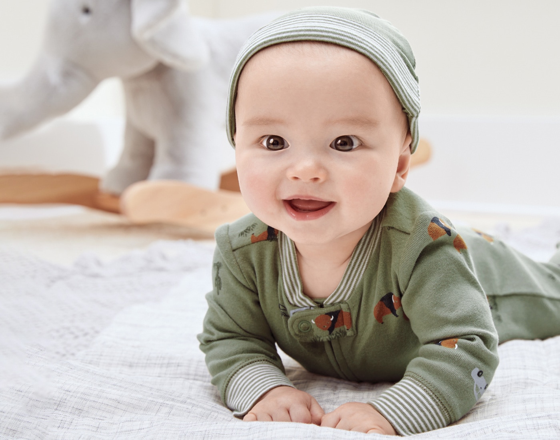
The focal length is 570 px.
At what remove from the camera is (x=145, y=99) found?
1.44m

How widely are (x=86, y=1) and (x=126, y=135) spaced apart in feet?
1.42

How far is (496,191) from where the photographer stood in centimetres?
194

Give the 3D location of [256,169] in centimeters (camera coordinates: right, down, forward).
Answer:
(-2, -4, 49)

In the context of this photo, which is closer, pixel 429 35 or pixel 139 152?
pixel 139 152

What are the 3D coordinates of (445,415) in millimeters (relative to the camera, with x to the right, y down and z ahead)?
(137, 161, 473)

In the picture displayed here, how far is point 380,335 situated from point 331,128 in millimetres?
217

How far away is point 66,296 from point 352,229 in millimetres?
583

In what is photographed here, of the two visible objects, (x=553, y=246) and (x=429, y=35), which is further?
(x=429, y=35)

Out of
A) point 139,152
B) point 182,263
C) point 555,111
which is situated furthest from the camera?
point 555,111

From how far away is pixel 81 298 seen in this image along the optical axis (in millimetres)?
915

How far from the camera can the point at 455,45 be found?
1986 mm

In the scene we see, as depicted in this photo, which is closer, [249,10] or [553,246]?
[553,246]

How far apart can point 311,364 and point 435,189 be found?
153cm

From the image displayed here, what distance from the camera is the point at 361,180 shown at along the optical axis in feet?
1.55

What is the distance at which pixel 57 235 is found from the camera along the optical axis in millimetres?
1539

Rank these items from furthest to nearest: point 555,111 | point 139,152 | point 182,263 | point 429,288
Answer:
point 555,111 > point 139,152 > point 182,263 > point 429,288

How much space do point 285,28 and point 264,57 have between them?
0.10ft

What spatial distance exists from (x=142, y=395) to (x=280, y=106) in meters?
0.28

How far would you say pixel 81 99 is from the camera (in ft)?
4.51

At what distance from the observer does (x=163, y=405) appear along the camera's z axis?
0.50 m

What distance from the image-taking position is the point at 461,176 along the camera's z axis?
1.99 meters

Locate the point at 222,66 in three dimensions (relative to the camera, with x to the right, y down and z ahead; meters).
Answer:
(-0.15, -0.40, 1.50)
